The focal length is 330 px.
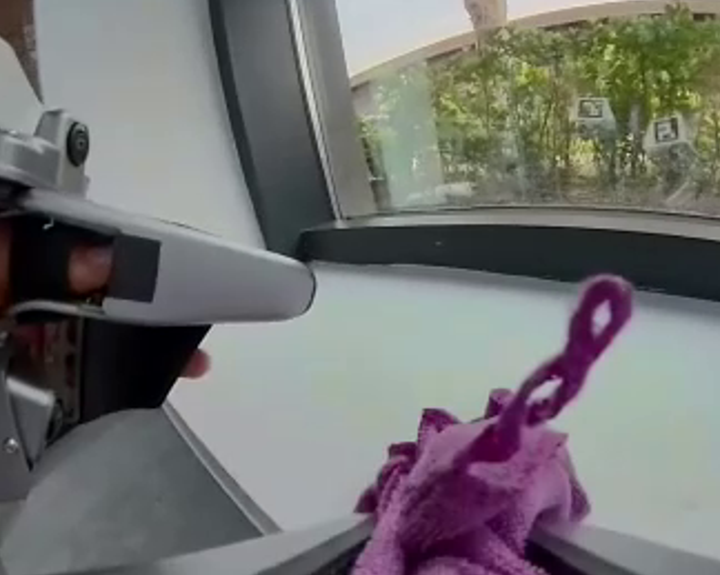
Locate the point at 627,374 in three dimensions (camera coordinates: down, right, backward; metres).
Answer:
(0.047, 0.155, -0.150)

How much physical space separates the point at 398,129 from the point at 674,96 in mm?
353

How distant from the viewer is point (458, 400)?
0.607 feet

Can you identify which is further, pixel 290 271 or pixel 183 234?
pixel 290 271

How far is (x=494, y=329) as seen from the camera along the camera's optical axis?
0.784ft

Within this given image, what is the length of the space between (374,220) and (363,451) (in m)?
0.36

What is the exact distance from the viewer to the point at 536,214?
1.040 ft

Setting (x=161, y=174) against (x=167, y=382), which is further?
(x=161, y=174)

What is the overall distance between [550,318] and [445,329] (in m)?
0.08

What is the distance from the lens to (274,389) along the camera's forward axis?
0.859 ft

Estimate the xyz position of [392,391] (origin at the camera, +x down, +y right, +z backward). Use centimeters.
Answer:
(6.8, 1.9, -21.4)

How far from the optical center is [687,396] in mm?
118

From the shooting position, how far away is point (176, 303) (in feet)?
0.34

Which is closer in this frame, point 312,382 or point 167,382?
point 167,382

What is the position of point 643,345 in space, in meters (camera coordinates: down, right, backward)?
(0.032, 0.181, -0.165)

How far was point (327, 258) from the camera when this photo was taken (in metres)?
0.54

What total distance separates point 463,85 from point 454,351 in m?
0.34

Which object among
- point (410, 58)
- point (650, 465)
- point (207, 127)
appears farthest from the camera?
point (207, 127)

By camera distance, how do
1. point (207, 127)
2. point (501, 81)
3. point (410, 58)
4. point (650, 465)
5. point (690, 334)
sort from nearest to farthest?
point (650, 465)
point (690, 334)
point (501, 81)
point (410, 58)
point (207, 127)

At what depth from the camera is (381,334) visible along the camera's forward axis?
286mm

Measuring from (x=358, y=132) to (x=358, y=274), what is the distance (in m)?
0.25

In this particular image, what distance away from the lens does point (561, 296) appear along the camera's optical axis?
0.25 m

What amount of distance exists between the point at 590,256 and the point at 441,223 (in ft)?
0.55
